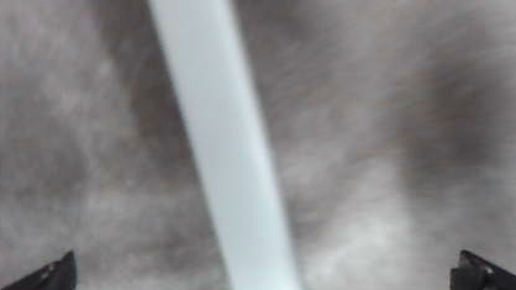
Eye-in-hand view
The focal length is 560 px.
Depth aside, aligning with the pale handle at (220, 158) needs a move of 0.01 metres left and 0.02 metres up.
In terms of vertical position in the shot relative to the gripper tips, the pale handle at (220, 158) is further up.
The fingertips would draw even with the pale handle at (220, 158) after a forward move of 0.02 metres.
